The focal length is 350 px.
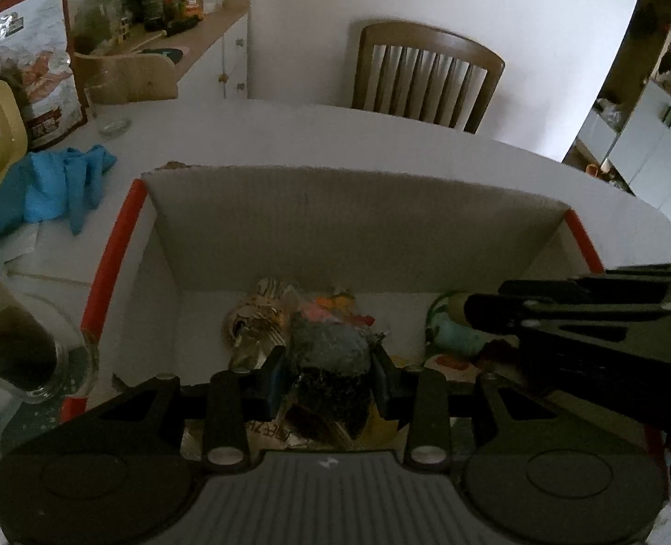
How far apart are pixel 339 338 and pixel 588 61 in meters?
1.402

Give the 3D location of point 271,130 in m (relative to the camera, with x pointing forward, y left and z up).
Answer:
(0.383, 0.075, 0.170)

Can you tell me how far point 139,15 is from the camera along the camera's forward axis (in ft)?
1.945

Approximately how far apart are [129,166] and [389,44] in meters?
0.807

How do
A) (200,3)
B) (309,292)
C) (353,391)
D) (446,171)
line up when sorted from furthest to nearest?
(200,3)
(446,171)
(309,292)
(353,391)

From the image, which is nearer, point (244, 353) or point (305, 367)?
point (305, 367)

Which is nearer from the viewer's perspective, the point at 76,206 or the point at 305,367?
the point at 305,367

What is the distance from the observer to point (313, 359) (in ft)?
0.436

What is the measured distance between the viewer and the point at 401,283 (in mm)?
258

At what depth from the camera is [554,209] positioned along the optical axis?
0.658 feet

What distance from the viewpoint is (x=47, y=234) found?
0.829 ft

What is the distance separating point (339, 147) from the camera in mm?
377

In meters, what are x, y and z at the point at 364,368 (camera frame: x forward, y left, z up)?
(0.132, -0.011, -0.037)

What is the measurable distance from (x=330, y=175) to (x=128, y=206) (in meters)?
0.107

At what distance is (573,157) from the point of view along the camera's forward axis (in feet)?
7.204

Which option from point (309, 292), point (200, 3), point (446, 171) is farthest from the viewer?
point (200, 3)

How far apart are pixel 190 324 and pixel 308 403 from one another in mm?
133

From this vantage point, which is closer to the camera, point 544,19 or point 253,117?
point 253,117

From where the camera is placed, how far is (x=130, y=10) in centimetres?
56.7

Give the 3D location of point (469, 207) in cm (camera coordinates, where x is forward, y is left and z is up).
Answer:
(20.1, -8.3, 4.0)

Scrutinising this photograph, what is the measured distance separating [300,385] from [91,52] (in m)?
0.686

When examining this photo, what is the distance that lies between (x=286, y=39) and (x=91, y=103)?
764 mm

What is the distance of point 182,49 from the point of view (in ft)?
1.581
